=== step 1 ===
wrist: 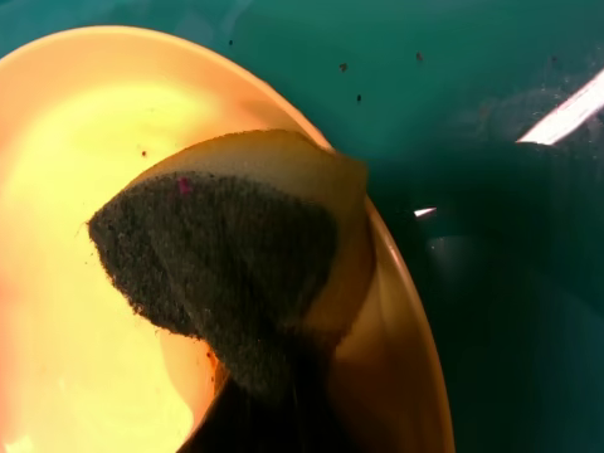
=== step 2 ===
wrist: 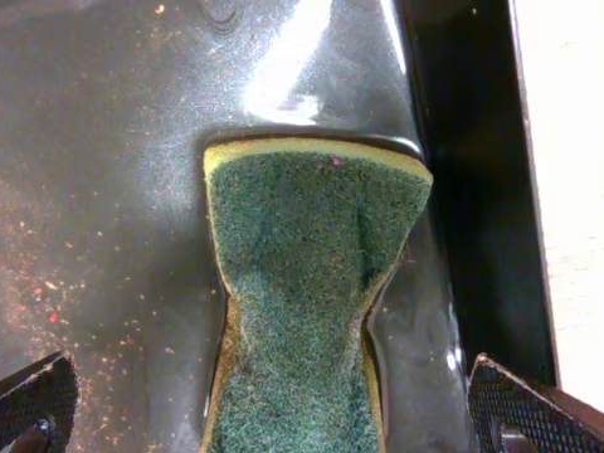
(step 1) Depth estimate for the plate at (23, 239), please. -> The plate at (23, 239) has a depth from the camera of 0.134 metres.
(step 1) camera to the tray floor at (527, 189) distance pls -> Along the camera's viewing axis, the tray floor at (527, 189) is 0.085 metres out.
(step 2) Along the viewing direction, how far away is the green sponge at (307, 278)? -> The range from the camera to the green sponge at (307, 278) is 0.106 metres.
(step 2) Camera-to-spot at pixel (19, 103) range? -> The spot at pixel (19, 103) has a depth from the camera of 0.112 metres.
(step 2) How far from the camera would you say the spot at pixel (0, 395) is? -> The spot at pixel (0, 395) lies at roughly 0.066 metres from the camera.
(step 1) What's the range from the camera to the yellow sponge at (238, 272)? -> Seen from the camera, the yellow sponge at (238, 272) lies at a depth of 0.073 metres.
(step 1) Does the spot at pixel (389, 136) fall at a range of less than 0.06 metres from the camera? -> No.
